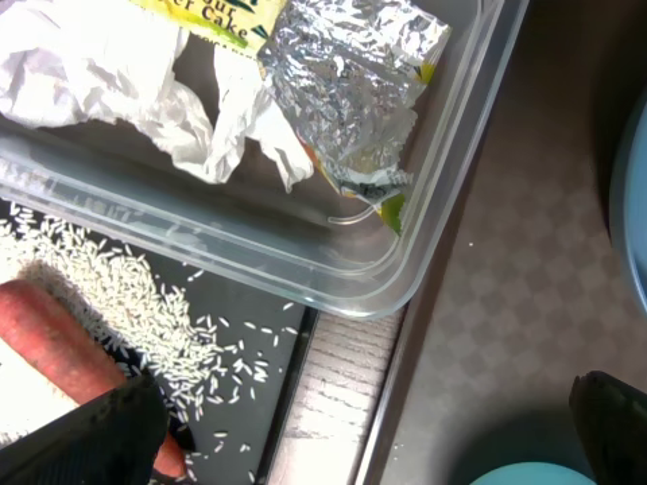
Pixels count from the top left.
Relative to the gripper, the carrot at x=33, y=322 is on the left.
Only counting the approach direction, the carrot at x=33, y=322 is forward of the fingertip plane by 4.1 in.
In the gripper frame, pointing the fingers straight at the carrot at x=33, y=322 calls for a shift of 6.4 in to the left and 2.3 in down.
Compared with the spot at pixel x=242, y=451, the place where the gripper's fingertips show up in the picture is higher.
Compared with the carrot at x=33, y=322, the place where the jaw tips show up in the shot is lower.
